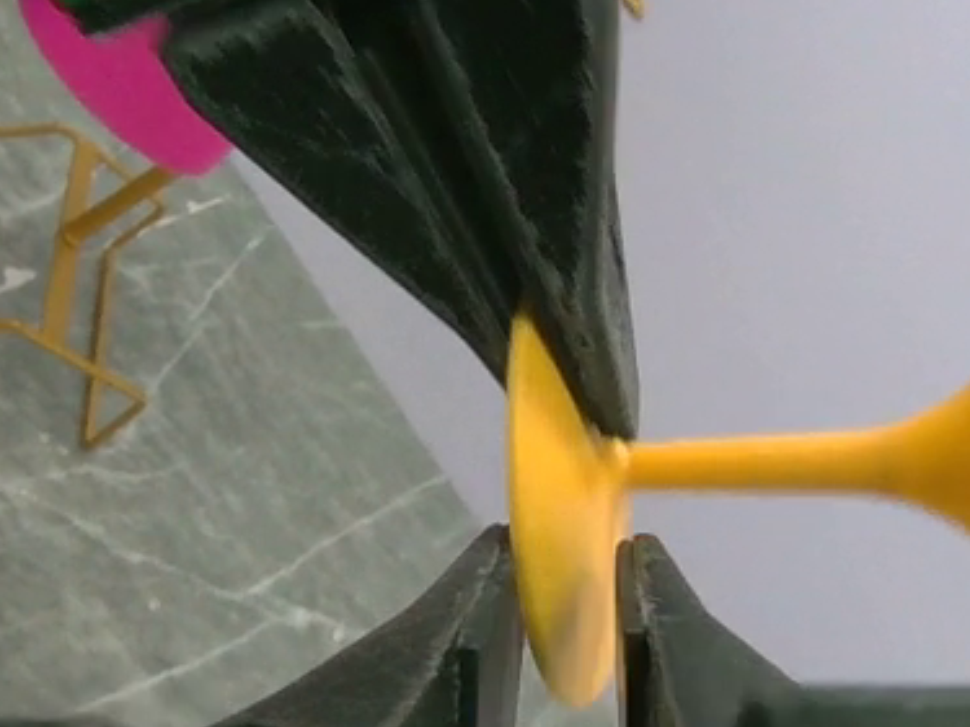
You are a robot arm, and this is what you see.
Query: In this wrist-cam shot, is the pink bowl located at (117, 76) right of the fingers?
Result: no
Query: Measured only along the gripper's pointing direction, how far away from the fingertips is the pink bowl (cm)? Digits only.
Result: 20
